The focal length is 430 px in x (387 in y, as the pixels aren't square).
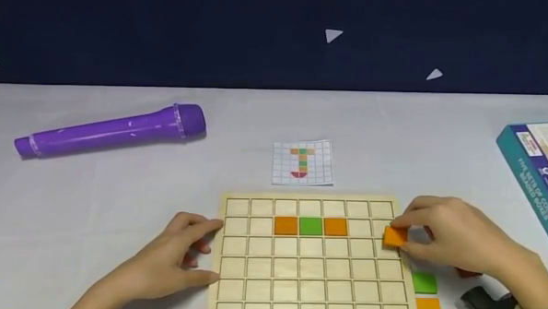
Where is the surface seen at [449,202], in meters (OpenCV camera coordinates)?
(0.173, 0.052, 0.422)

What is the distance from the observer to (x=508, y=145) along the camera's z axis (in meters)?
0.583

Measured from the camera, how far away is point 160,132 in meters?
0.574

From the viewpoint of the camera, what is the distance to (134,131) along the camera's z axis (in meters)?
0.570

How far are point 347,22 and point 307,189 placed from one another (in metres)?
0.254

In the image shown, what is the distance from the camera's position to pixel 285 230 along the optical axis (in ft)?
1.624

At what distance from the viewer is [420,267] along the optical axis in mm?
468

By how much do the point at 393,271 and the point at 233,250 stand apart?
18.2cm

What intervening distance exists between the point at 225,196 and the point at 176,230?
99mm

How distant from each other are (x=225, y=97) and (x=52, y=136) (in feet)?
0.784

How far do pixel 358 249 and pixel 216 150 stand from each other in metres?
0.240

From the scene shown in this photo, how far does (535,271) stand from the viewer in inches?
14.29

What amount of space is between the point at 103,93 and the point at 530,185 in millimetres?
600

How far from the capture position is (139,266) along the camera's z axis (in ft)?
1.283

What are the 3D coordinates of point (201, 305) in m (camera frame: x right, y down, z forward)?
(-0.076, 0.174, 0.431)

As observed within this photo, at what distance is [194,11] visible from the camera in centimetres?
58.6

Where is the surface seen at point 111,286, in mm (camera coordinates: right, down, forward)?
(-144, 130, 373)

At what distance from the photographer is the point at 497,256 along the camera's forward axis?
1.214 ft
